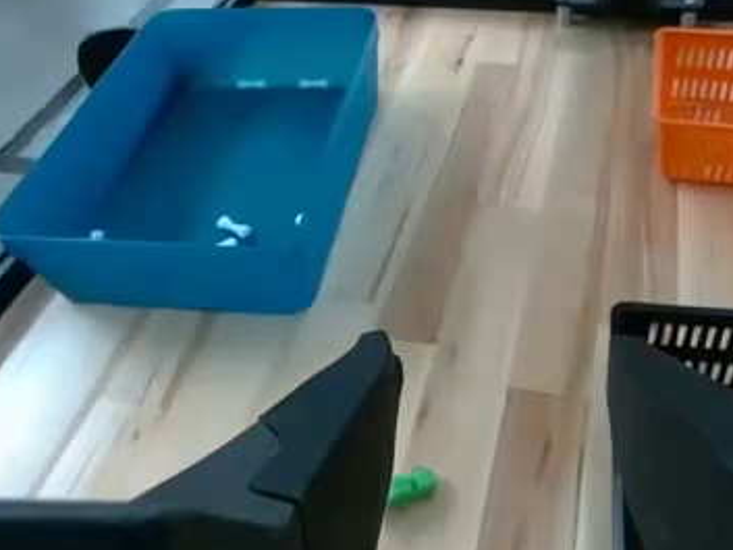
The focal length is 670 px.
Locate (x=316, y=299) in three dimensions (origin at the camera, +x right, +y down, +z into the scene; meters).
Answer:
(-0.029, 0.015, 0.417)

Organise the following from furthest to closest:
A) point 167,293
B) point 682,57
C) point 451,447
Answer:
point 682,57 → point 167,293 → point 451,447

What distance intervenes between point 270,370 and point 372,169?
17.4 centimetres

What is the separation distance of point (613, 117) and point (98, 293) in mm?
374

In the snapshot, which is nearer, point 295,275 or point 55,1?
point 295,275

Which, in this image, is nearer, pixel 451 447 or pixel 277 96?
pixel 451 447

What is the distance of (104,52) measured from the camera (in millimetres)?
587

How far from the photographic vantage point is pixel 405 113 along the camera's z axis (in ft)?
1.729

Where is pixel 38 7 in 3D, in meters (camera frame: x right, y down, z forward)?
(-1.285, -1.060, 2.780)

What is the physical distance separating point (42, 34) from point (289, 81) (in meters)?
2.464

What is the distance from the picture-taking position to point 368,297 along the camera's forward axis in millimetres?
412

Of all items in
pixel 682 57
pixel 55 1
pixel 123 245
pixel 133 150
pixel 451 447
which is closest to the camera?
pixel 451 447

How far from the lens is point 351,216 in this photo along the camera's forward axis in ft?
1.508

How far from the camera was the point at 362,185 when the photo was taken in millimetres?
479

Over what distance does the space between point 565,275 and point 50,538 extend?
38.5cm

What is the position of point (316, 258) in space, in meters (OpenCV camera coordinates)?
(-0.028, -0.010, 0.408)

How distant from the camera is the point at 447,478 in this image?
32.8cm

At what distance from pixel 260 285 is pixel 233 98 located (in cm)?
24.1

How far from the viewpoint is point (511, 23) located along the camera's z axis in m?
0.590

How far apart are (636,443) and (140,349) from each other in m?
0.367

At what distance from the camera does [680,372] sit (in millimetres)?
86

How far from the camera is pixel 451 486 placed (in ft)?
1.066

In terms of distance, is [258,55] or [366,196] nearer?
[366,196]
